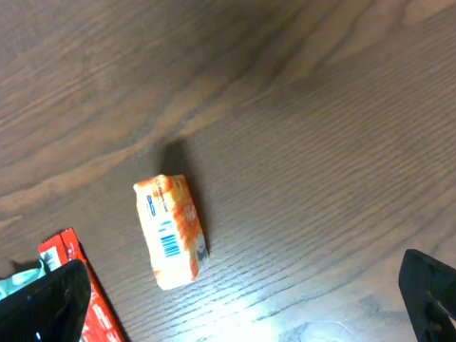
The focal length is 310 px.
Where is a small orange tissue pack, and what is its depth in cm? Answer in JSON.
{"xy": [171, 227], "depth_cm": 20.4}
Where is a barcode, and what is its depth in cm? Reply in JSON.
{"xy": [48, 256], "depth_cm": 26.3}
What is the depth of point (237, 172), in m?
0.25
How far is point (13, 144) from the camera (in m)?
0.27
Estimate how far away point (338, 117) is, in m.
0.25
